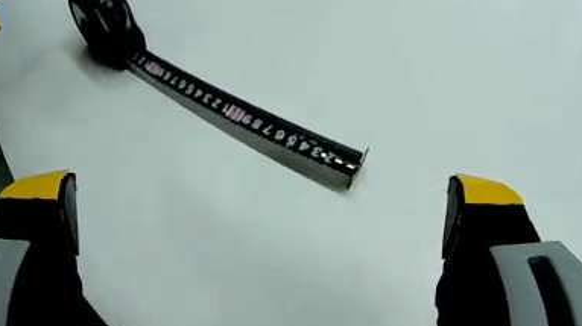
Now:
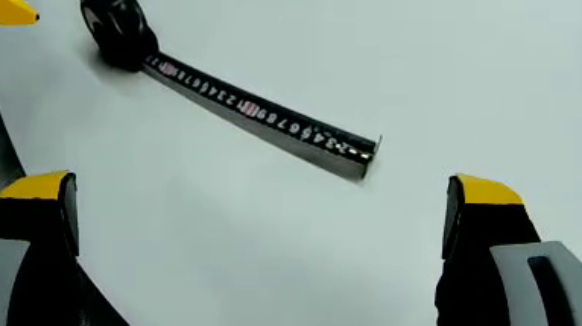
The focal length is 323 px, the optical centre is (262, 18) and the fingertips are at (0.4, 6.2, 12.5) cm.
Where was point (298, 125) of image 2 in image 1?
[284, 132]
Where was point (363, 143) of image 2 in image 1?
[349, 153]
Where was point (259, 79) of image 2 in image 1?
[247, 84]
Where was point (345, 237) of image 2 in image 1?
[329, 247]
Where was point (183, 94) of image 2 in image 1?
[168, 95]
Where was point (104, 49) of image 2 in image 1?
[91, 45]
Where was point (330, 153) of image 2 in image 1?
[315, 162]
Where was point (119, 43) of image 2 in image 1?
[105, 40]
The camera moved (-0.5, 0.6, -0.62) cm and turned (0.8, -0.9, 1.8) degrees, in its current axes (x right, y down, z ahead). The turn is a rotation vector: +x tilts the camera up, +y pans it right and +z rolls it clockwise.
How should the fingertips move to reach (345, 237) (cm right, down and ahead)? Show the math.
Same point in image 1: (329, 247)
Lens distortion: too large to triangulate
Estimated depth ≈ 16.3 cm
Right of the camera ≈ 5.2 cm
Down from the camera ≈ 13.7 cm
From the fingertips = (right, down, depth) − fingertips = (5.2, 13.7, 16.3) − (0.4, 6.2, 12.5) = (4.8, 7.5, 3.8) cm
If I closed now, would that point be between the fingertips? no
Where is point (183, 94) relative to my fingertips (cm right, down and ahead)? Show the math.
Same point in image 1: (168, 95)
Lens distortion: small
Without the rotation = (168, 95) rotated by (-0.8, 0.9, -1.8) degrees = (176, 102)
Disparity in y = 102 − 94 = 8 px, too small to triangulate
Estimated depth ≈ 27.7 cm
Right of the camera ≈ -7.1 cm
Down from the camera ≈ 6.8 cm
From the fingertips = (right, down, depth) − fingertips = (-7.1, 6.8, 27.7) − (0.4, 6.2, 12.5) = (-7.5, 0.6, 15.2) cm
If I closed now, would that point be between the fingertips? no
